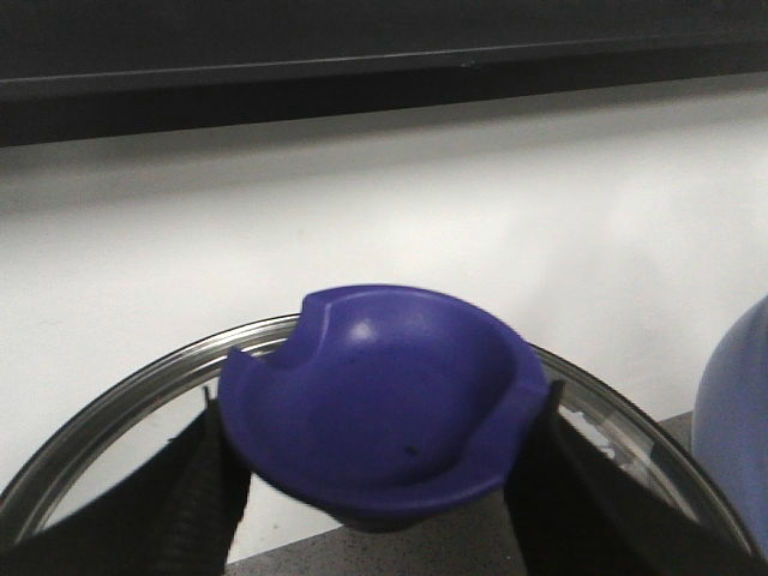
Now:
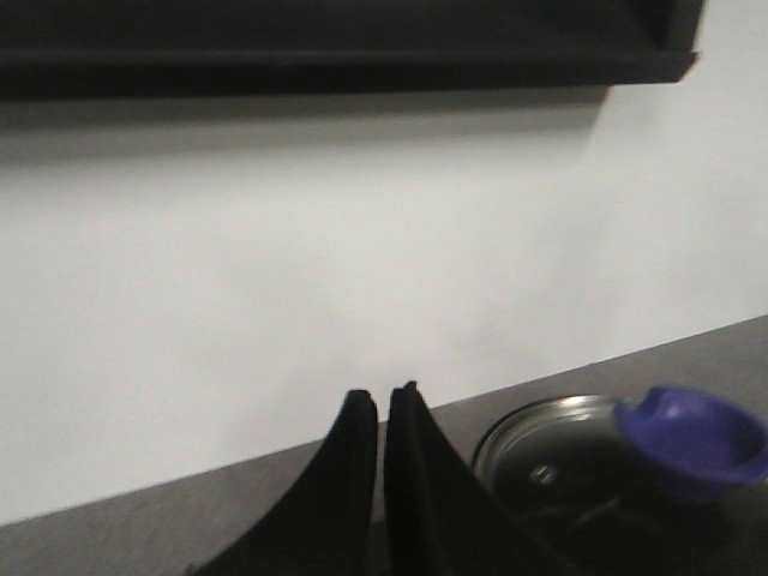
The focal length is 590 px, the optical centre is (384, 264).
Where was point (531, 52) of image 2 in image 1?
[744, 35]
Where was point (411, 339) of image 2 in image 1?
hidden
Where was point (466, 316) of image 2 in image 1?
[622, 344]
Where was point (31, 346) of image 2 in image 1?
hidden
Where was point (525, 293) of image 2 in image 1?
[689, 315]
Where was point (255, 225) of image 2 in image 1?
[397, 254]
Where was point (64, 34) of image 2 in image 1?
[213, 54]
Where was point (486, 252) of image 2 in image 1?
[649, 271]
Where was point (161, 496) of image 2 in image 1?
[296, 552]
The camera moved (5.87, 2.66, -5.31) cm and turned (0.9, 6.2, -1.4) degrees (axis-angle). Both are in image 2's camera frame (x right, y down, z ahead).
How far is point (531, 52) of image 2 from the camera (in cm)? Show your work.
Same point in image 1: (744, 35)
Lens distortion: small
Without the rotation = (744, 35) rotated by (-0.9, -6.2, 1.4) degrees = (665, 66)
Disparity in x = 665 − 531 = 134 px
Pixels from centre = 665 − 384 = 281 px
Depth = (focal length × move right − pixels from centre × move ahead) ÷ disparity = (590 × 5.87 − 281 × (-5.31)) ÷ 134 = (3463.3 − (-1492.11)) ÷ 134 = 4955.41 ÷ 134 = 37.0 cm
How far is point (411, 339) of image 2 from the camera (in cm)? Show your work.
Same point in image 1: hidden, so can't triangulate
Depth ≈ 50.9 cm
